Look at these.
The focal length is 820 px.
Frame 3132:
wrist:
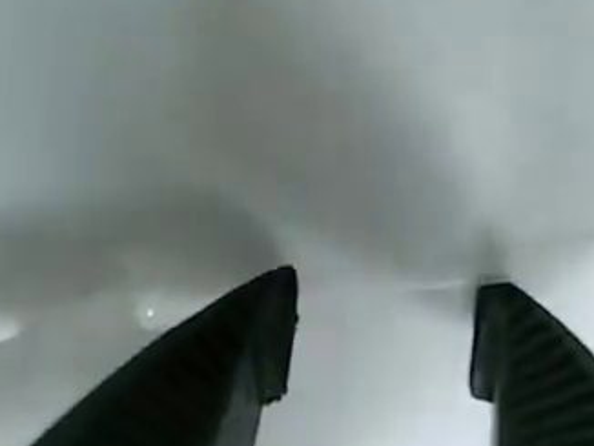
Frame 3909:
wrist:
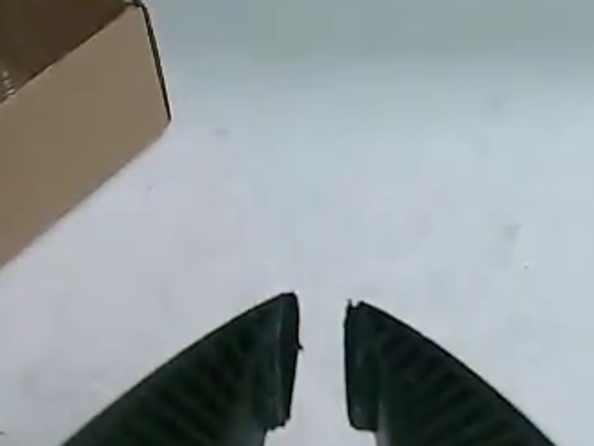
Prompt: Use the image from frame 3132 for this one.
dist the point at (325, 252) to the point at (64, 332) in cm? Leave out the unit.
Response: 4.6

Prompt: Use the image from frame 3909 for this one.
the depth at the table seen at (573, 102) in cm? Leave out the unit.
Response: 30.9

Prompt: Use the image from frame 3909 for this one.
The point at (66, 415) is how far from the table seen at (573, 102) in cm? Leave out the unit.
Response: 21.1

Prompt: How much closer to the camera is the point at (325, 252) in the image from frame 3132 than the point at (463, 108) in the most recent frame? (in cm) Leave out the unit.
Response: 18.2

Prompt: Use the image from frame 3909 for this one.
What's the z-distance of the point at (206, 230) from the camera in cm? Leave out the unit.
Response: 27.7

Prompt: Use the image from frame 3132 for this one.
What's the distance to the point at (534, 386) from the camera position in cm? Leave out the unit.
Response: 10.3

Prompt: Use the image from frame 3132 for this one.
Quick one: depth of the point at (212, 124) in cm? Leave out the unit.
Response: 12.0

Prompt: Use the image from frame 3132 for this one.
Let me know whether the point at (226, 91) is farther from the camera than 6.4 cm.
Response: Yes.

